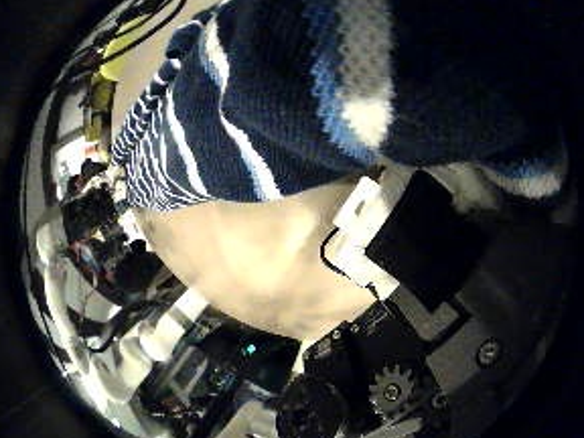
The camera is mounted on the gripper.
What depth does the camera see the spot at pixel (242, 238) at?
The distance from the camera to the spot at pixel (242, 238) comes out to 7.0 in.
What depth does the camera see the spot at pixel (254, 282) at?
The distance from the camera to the spot at pixel (254, 282) comes out to 8.5 in.
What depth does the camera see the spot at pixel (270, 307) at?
The distance from the camera to the spot at pixel (270, 307) comes out to 9.4 in.
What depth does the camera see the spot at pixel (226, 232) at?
The distance from the camera to the spot at pixel (226, 232) comes out to 7.2 in.
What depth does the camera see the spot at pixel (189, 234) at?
The distance from the camera to the spot at pixel (189, 234) comes out to 9.0 in.
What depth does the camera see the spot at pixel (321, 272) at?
The distance from the camera to the spot at pixel (321, 272) comes out to 6.1 in.
